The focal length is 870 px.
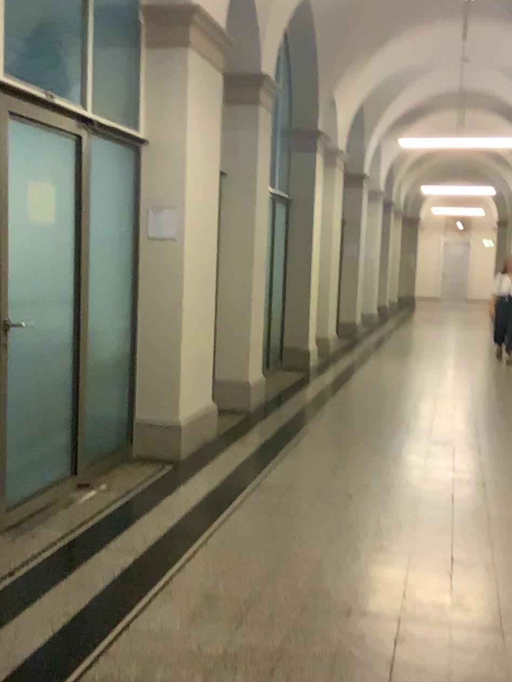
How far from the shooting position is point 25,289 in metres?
4.58

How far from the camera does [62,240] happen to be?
4.99 m

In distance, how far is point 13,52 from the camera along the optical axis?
14.7 feet

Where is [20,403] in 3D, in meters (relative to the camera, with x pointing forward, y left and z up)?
(4.60, 1.24, -0.33)

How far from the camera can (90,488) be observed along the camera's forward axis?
4.98m

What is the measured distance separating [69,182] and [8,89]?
2.78ft

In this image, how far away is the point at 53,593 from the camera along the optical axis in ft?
11.6

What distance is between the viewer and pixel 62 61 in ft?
16.5

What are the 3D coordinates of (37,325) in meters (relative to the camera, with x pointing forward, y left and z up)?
(4.76, 1.19, 0.08)

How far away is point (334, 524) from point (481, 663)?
58.9 inches

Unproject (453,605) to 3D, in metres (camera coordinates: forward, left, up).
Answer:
(3.50, -0.80, -1.08)

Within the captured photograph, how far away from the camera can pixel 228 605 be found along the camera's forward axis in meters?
3.45

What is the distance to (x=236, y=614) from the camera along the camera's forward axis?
3378 mm

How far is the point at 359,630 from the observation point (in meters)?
3.26
